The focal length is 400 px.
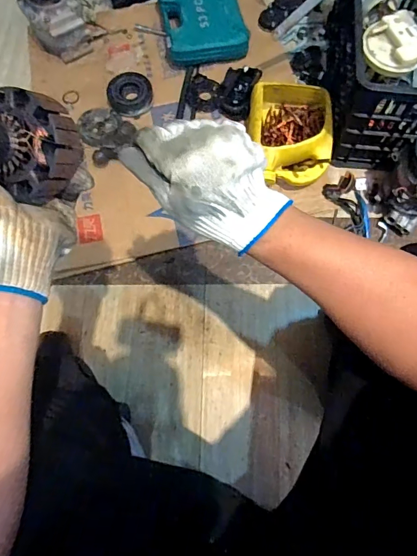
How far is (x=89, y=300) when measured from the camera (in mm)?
862

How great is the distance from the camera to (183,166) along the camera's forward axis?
0.296 m

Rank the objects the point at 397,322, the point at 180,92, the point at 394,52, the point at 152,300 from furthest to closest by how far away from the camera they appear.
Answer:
the point at 180,92 > the point at 152,300 > the point at 394,52 > the point at 397,322

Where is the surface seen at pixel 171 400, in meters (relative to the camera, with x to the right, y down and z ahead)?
(-0.065, 0.227, 0.808)

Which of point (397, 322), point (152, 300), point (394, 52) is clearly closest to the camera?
point (397, 322)

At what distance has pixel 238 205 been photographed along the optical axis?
319mm

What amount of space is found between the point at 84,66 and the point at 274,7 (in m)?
0.529

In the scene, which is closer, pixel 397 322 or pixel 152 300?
pixel 397 322

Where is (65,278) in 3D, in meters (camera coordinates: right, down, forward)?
(-0.287, -0.005, 0.867)

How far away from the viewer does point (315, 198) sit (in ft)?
2.892

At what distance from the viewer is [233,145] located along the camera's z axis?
30.9cm

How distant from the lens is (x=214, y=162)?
0.984ft

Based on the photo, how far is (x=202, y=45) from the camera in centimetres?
92.8

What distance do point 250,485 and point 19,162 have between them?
0.679 m

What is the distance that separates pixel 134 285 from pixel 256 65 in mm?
630

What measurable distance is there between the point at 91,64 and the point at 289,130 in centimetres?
55.2

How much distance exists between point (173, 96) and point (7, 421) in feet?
2.832

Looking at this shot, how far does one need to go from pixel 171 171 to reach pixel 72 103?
810 mm

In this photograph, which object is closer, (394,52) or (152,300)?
(394,52)

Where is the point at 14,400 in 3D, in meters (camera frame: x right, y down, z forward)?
(-0.130, 0.081, 0.306)

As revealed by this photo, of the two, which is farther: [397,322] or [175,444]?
[175,444]

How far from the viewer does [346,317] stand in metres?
0.316

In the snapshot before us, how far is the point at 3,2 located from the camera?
1.092 meters
